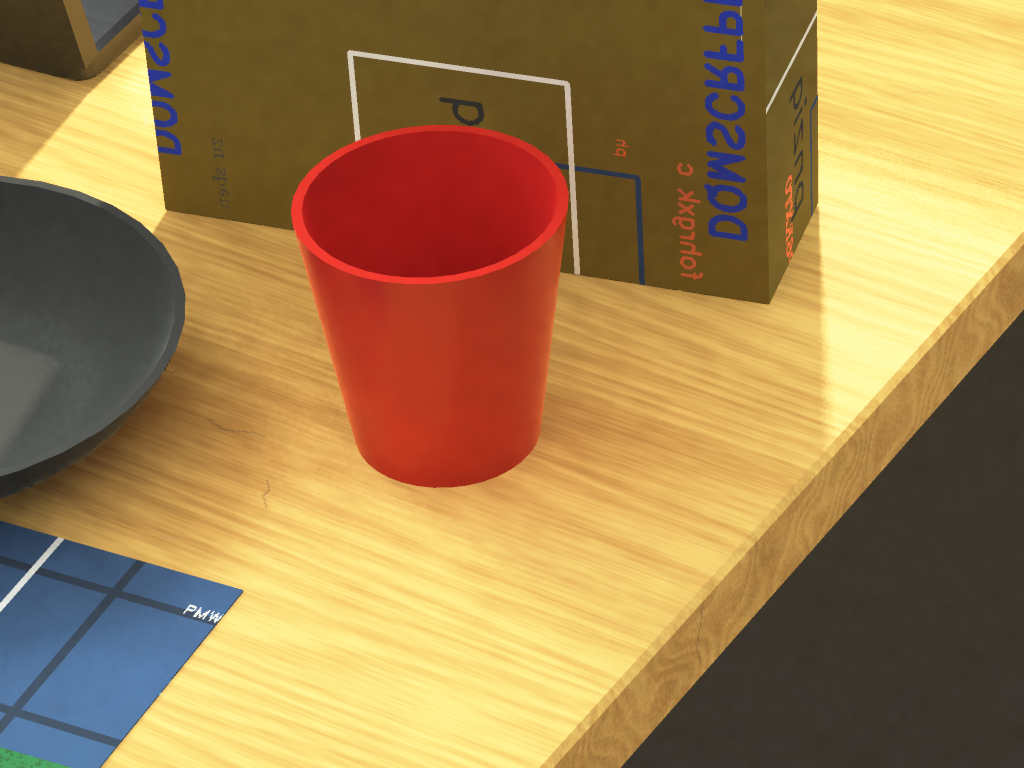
1. depth from camera for the spot at pixel 583,246
Reply in plain English.
Depth: 1215 millimetres.
2. How much distance separates the camera from the cup at pixel 442,339? Reply in plain English.
Close to 1103 millimetres.
3. Q: distance between the cup at pixel 442,339 and the spot at pixel 102,23? Reply in plain English.
My estimate is 275 millimetres.
4. Please determine how far apart the spot at pixel 362,349 and the spot at pixel 583,246 are. Reply in plain English.
I get 123 millimetres.
5. Estimate depth: the spot at pixel 524,635. Reply in plain English.
I'd estimate 1093 millimetres.
6. Is the spot at pixel 577,674 nearer the camera than the spot at pixel 102,23, or is it the reverse? Reply in plain English.
Pretty sure it's the spot at pixel 577,674.
7. In three-dimensional space, how far apart are the spot at pixel 577,674 and the spot at pixel 524,635? Reply in plain English.
I get 22 millimetres.
